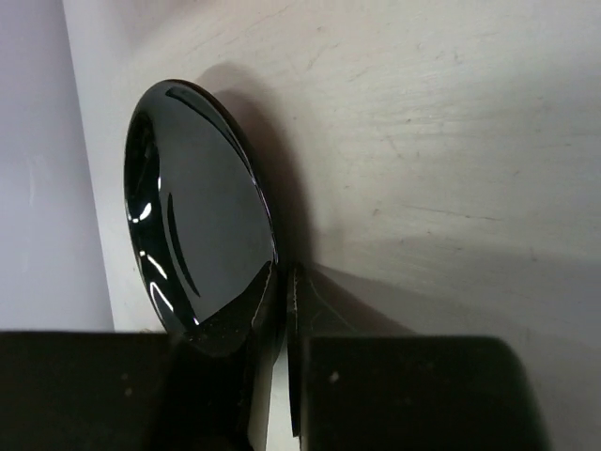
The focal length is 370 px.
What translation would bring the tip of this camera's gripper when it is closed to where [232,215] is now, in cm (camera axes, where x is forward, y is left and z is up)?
(2.5, 2.6, 2.4)

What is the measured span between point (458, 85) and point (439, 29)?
1.5 centimetres

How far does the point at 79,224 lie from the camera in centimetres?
64.7

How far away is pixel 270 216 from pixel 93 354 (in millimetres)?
105

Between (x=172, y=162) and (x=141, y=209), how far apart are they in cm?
5.7

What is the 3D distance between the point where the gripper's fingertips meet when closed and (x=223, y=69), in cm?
10.4

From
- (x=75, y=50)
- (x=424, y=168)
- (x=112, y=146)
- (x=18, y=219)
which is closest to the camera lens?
(x=424, y=168)

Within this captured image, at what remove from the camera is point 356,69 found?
110 mm

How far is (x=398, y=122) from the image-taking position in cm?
10.1

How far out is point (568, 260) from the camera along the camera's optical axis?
0.239ft

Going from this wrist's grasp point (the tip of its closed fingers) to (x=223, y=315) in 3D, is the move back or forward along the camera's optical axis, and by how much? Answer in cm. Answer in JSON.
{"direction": "back", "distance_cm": 5.7}

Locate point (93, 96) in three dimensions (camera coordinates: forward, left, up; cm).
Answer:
(48.2, 27.5, 17.9)

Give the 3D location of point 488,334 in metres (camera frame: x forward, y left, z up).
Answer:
(0.089, -0.046, -0.025)

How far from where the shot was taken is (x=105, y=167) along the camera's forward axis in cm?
48.6

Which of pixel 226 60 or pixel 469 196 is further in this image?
pixel 226 60

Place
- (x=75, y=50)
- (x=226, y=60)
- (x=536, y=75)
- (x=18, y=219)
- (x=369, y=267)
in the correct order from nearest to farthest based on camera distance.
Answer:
(x=536, y=75), (x=369, y=267), (x=226, y=60), (x=75, y=50), (x=18, y=219)

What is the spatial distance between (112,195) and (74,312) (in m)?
0.318

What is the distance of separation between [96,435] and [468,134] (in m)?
0.088

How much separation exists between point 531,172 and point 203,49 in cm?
17.5

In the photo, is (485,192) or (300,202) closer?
(485,192)

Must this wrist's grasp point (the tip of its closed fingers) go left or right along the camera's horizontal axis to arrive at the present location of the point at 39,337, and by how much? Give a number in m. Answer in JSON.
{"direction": "left", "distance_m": 0.018}

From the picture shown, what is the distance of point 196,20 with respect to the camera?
0.636ft

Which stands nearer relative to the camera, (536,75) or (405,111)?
(536,75)

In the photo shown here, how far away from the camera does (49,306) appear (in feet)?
2.097

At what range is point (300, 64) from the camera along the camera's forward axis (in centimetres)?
13.1

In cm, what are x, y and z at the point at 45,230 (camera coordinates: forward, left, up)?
(62.0, 43.5, 0.1)

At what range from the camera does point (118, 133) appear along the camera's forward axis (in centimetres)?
38.6
